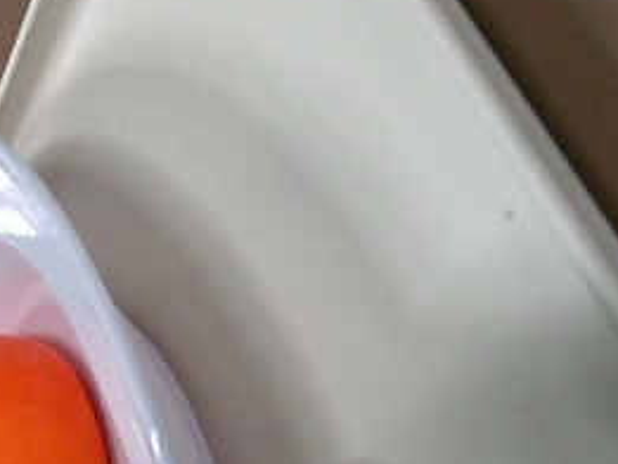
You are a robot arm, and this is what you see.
What depth does the camera see the point at [396, 53] at? I need it in centimetres. Leave out the unit.

15.0

What's the length of the vector from the point at [259, 429] to the point at [391, 24]? I need it in centimetres. Leave out the unit.

9.9

Depth check: which is nearer the camera, the point at [62, 121] or the point at [496, 53]?

point at [496, 53]

Checking: how far is the point at [391, 24] from my camera right now? I need it in centimetres. Leave out the unit.

14.9

Would you say the point at [15, 98] is behind the point at [259, 429], depth-wise, from the camera's view? True or false?

True

is the point at [41, 166] closer than 10 centimetres to the camera
True or false?

False

